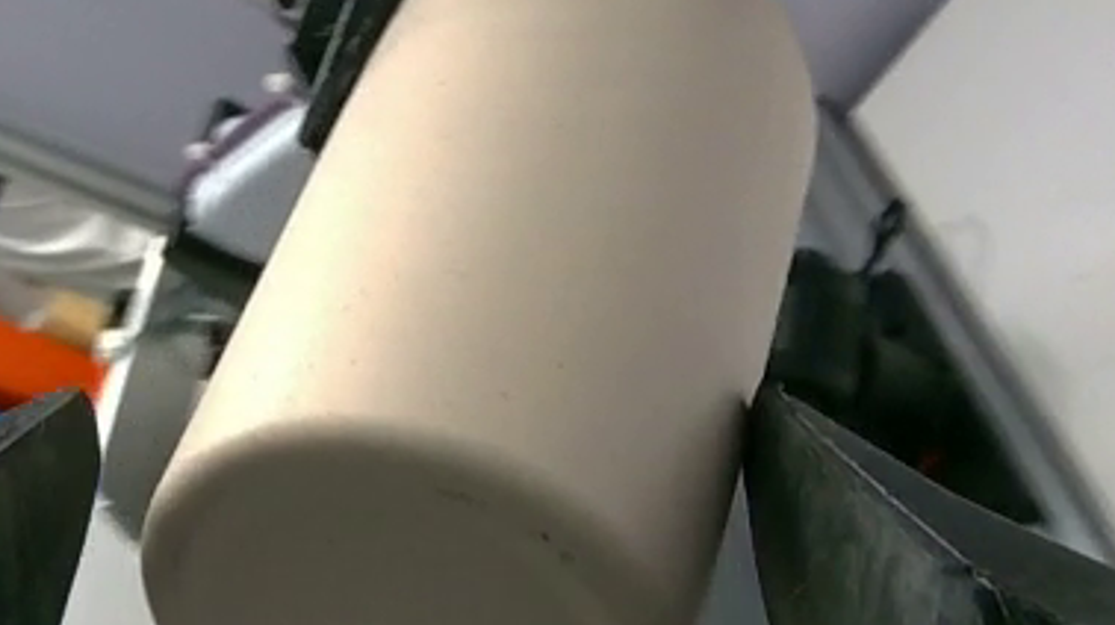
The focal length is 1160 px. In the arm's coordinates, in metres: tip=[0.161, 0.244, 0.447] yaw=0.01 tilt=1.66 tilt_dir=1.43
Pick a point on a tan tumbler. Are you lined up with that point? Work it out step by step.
Tan tumbler: at (449, 482)
Where the gripper would land if lowered straight down: right of the image
Error right in the image ≈ 0.025 m (measured in the arm's xy plane; from this camera angle, the point appears left of the landing spot)
Error up in the image ≈ -0.032 m
Image right, in the arm's axes = (cos(yaw), sin(yaw)) = (cos(0.01), sin(0.01)) = (1.000, 0.010)
Image up, in the arm's axes = (-sin(yaw), cos(yaw)) = (-0.010, 1.000)
Move = error right × image right + error up × image up = 0.025 × (1.000, 0.010) + (-0.032) × (-0.010, 1.000) = (0.025, -0.032) m
Target = tip + move = (0.161, 0.244) + (0.025, -0.032) = (0.186, 0.212) m
Length of the move = √(0.025² + (-0.032)²) = 0.041 m
Lined up (within 0.02 m)? 0.041 ≥ 0.02, so no
